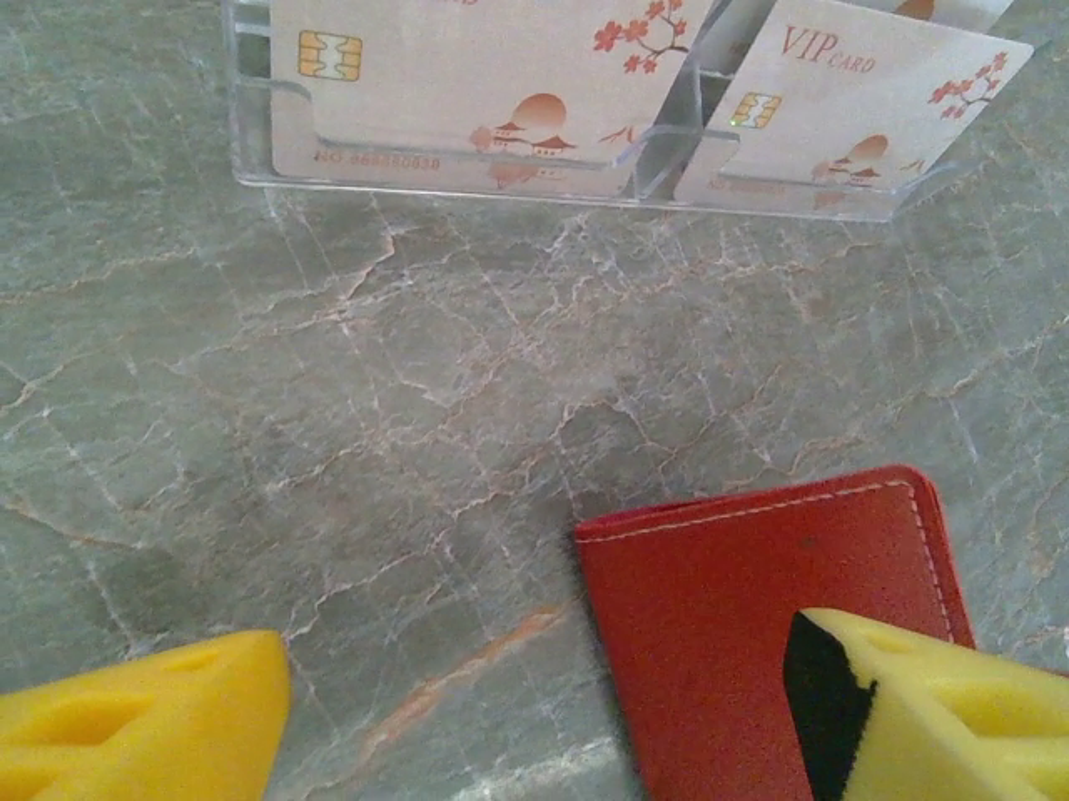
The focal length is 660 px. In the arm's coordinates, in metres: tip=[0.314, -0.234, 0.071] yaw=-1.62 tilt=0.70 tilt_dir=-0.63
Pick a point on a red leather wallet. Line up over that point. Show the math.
Red leather wallet: at (695, 584)
Spot straight below the gripper: (426, 586)
Offset right in the image ≈ 0.054 m
Offset up in the image ≈ 0.001 m
Image right, in the arm's axes = (cos(yaw), sin(yaw)) = (cos(-1.62), sin(-1.62)) = (-0.049, -0.999)
Image up, in the arm's axes = (-sin(yaw), cos(yaw)) = (0.999, -0.049)
Move = offset right * image right + offset up * image up = 0.054 * (-0.049, -0.999) + 0.001 * (0.999, -0.049) = (-0.002, -0.054) m
Goal = tip + move = (0.314, -0.234) + (-0.002, -0.054) = (0.312, -0.288) m
Length of the move = sqrt((-0.002)^2 + (-0.054)^2) = 0.054 m
Lined up before the move (within 0.02 m)? 0.054 >= 0.02, so no
